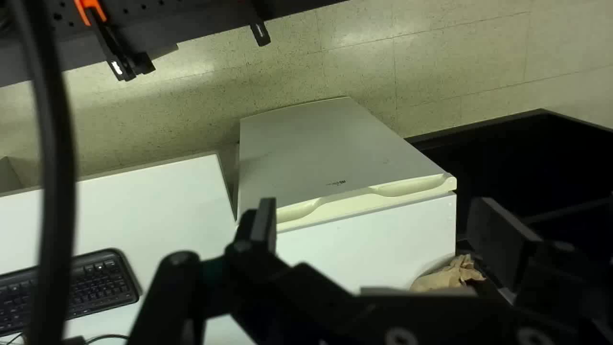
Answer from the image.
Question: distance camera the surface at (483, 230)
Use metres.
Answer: 0.147 m

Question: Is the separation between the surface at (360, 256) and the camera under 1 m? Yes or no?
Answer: yes

